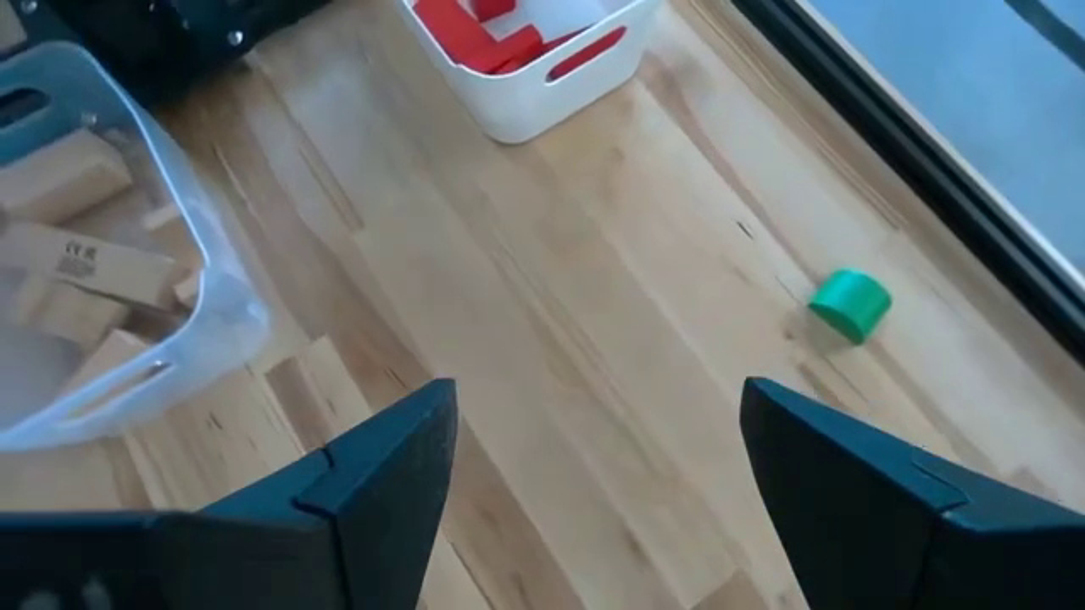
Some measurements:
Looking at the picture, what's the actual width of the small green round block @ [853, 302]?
The true width of the small green round block @ [853, 302] is 36 millimetres.
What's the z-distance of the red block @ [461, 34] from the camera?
The red block @ [461, 34] is at a depth of 363 millimetres.
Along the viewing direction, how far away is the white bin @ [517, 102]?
The distance between the camera and the white bin @ [517, 102] comes out to 325 millimetres.
